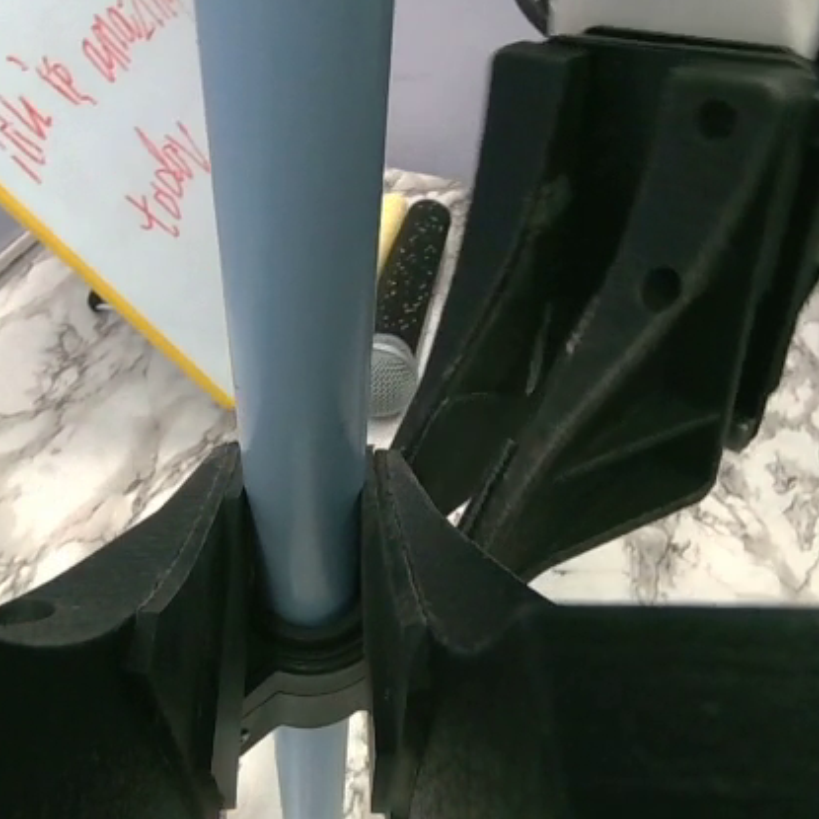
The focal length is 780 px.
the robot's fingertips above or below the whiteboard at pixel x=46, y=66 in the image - Below.
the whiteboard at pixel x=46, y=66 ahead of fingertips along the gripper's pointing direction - 338 millimetres.
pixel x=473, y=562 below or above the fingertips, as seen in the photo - Below.
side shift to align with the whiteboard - 165 millimetres left.
